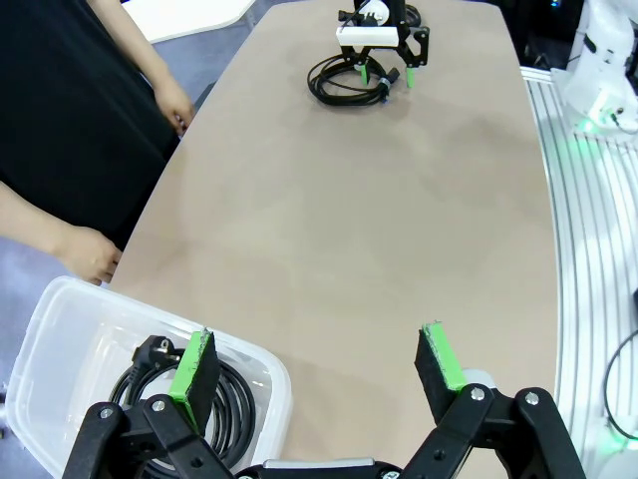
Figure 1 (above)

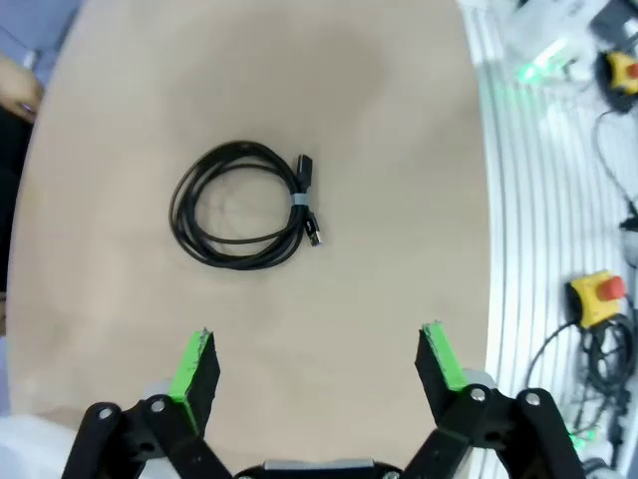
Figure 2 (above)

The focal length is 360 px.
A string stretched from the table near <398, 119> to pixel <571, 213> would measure 40 centimeters.
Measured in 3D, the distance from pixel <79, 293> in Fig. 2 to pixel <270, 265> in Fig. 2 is 23 centimeters.
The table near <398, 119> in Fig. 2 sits 39 centimeters from the camera.
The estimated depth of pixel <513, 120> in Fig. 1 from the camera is 49 centimeters.
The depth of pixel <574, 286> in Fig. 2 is 49 centimeters.
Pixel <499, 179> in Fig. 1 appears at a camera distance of 44 centimeters.
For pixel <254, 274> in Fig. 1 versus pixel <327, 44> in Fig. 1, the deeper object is pixel <327, 44> in Fig. 1.
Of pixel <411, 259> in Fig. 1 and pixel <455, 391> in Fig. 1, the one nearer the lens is pixel <455, 391> in Fig. 1.
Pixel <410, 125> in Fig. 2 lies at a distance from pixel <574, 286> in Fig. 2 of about 39 centimeters.
